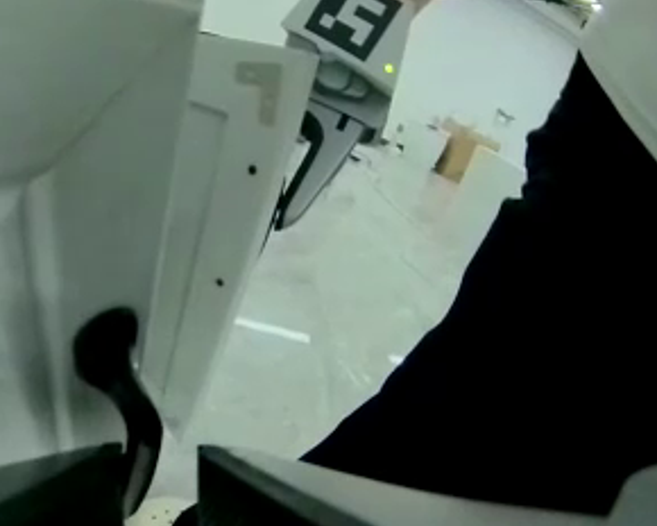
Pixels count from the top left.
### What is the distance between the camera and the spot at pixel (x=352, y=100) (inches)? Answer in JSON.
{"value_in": 10.2}

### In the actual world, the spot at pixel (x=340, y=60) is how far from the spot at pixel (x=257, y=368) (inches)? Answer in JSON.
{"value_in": 31.9}

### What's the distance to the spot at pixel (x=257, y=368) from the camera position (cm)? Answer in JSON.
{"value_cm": 89.9}

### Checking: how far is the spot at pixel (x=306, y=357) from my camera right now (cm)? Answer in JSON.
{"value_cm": 101.8}

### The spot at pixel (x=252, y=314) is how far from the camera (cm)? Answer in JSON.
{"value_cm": 106.0}

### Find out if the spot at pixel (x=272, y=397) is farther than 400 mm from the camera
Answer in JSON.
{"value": true}

